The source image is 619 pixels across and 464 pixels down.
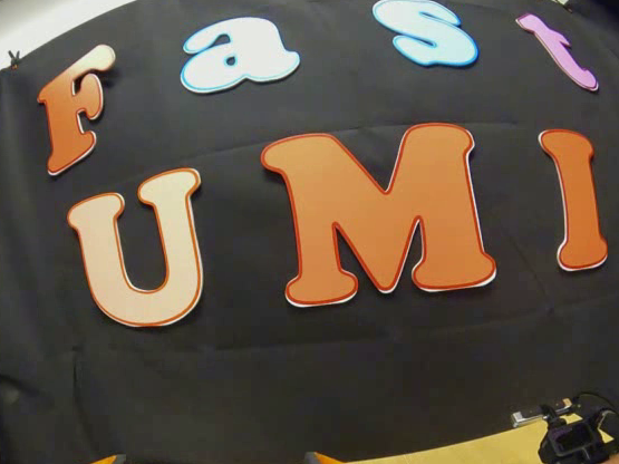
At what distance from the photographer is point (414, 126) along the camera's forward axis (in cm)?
57.0

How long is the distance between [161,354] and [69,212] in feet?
1.275

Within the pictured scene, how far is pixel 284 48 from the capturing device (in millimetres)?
602

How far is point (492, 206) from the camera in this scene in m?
0.561

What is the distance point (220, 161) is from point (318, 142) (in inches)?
6.69

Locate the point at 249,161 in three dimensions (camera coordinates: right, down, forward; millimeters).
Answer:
(-95, -138, 591)

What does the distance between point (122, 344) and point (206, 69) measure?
64.2 cm

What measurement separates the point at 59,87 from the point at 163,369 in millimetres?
796

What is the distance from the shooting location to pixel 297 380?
0.584m

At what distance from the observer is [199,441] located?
590mm

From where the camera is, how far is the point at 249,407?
587 millimetres

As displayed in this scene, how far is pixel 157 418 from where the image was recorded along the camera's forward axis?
23.25 inches

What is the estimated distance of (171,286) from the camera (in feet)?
1.940

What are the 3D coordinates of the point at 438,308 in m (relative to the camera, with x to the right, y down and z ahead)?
(0.223, 0.131, 0.564)

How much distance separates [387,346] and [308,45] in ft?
2.072

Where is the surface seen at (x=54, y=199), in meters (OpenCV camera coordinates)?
(-0.538, -0.112, 0.632)

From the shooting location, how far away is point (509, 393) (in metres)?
0.579

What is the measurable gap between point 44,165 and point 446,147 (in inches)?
33.30
